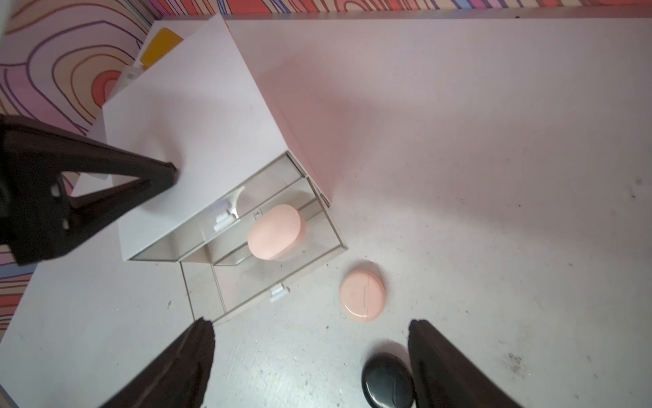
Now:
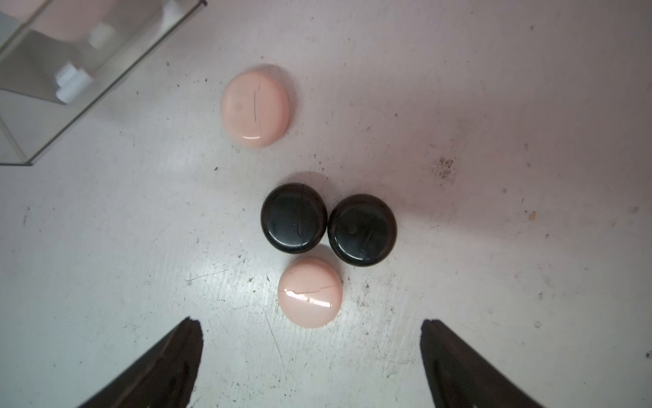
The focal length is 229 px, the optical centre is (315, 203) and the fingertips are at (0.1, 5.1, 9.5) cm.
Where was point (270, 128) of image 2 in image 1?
[373, 311]
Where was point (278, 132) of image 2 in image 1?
[378, 312]
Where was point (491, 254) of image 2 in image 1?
out of view
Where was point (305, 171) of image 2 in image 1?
[395, 342]
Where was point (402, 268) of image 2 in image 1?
out of view
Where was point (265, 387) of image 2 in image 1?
out of view
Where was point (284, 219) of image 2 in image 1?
[382, 385]
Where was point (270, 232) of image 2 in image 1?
[369, 393]
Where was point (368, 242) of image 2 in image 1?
out of view
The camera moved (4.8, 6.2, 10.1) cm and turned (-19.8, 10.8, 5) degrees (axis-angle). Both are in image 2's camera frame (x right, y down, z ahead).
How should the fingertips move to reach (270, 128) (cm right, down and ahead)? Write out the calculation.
Same point in image 1: (373, 311)
Lens distortion: small, but non-square pixels can throw off triangulation
Depth ~ 15.6 cm
Right of the camera ~ -3.1 cm
Down from the camera ~ -4.8 cm
Offset = (right, down, depth) - fingertips = (-3.1, -4.8, 15.6) - (0.1, 5.1, 9.5) = (-3.2, -9.9, 6.1) cm
Would closing now pinch that exact spot? no
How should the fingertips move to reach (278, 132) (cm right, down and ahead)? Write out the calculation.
Same point in image 1: (378, 312)
Lens distortion: small, but non-square pixels can throw off triangulation
Depth ~ 16.0 cm
Right of the camera ~ -2.6 cm
Down from the camera ~ -4.7 cm
Offset = (right, down, depth) - fingertips = (-2.6, -4.7, 16.0) - (0.1, 5.1, 9.5) = (-2.7, -9.8, 6.5) cm
Would closing now pinch that exact spot? no
